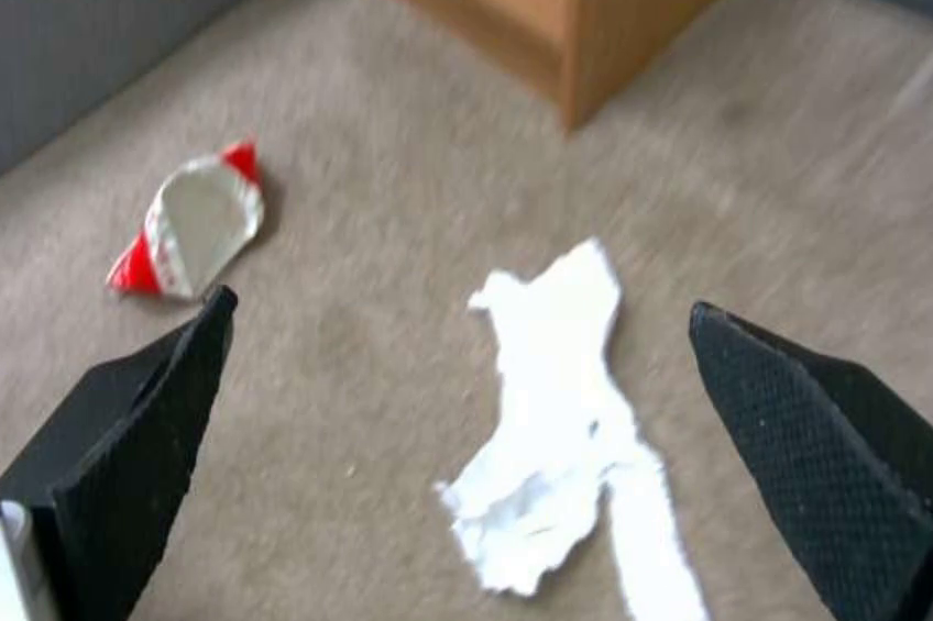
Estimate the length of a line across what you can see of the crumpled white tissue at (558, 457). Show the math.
True span ≈ 13.7 cm
Edge pixels: (438, 491), (643, 435)
Apparent span = √((643 − 438)² + (491 − 435)²) = 213 px
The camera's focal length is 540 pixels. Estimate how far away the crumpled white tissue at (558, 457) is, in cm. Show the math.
Distance from the camera = focal length × true span / apparent span = 540 × 13.7 / 213 = 34.7 cm
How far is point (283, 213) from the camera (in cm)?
51.9
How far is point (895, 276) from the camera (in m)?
0.381
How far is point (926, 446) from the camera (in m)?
0.076
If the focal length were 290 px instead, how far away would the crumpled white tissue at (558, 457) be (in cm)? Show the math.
Distance from the camera = focal length × true span / apparent span = 290 × 13.7 / 213 = 18.7 cm
